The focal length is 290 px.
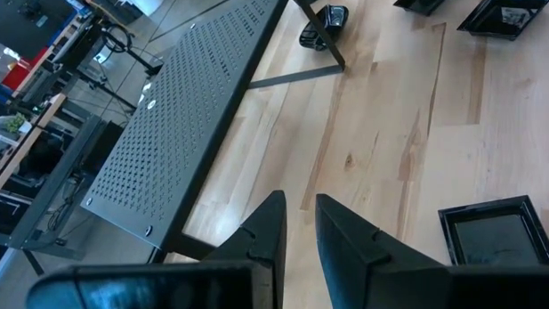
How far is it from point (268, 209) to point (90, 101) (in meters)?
3.97

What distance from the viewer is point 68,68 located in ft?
9.01

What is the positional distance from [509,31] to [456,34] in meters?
0.06

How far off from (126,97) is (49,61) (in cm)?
78.3

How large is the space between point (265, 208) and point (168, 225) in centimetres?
16.9

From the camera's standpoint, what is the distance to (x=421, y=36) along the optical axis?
368 mm

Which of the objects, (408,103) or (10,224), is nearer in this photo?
(408,103)

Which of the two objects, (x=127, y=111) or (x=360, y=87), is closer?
(x=360, y=87)

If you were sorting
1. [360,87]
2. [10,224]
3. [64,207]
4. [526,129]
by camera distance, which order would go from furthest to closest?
1. [64,207]
2. [10,224]
3. [360,87]
4. [526,129]

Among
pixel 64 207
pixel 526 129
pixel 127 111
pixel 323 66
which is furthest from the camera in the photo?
pixel 127 111

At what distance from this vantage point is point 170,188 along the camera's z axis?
257mm

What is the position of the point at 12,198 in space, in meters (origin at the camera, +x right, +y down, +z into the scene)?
(-2.035, 0.338, 2.218)

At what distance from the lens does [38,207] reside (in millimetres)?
2305

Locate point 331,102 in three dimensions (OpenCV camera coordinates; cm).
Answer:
(8.1, -7.4, 41.1)

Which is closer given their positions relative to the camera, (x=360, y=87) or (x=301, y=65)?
(x=360, y=87)

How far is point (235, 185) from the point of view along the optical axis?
1.470ft

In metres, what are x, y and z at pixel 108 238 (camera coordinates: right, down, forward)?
(-1.391, 0.700, 2.394)

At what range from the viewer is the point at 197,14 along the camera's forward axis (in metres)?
3.59

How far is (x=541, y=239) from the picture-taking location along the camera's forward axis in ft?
0.65

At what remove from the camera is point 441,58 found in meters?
0.34

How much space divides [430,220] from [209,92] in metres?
0.25

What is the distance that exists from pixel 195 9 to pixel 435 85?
13.469ft

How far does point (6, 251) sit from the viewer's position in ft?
11.61
